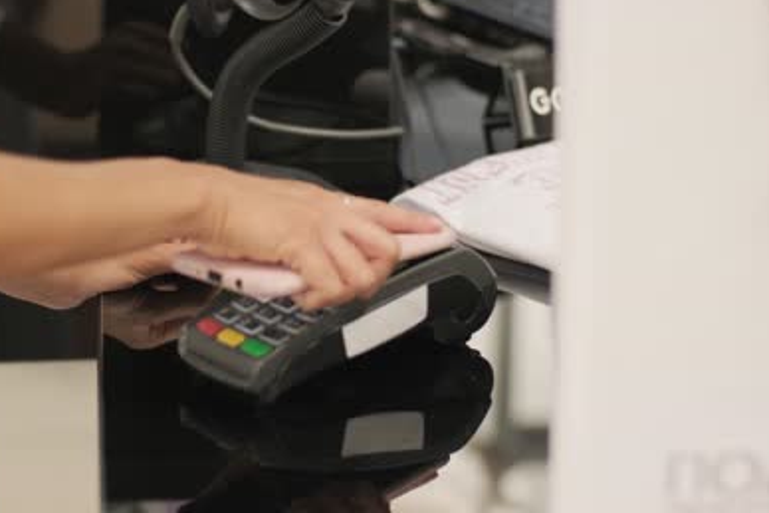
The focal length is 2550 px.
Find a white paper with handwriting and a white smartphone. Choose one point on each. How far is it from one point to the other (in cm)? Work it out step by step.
White paper with handwriting: at (500, 205), depth ≈ 154.2 cm
White smartphone: at (282, 276), depth ≈ 119.6 cm
Offset across the image ≈ 13.4 cm
Depth offset = 154.2 - 119.6 = 34.6 cm
Total distance = sqrt(offset across the image^2 + depth offset^2) = sqrt(13.4^2 + 34.6^2) = 37.1 cm
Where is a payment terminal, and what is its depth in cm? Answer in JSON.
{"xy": [337, 331], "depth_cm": 136.4}
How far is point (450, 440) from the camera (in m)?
1.31
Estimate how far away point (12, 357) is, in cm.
161.1
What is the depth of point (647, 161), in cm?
95.3
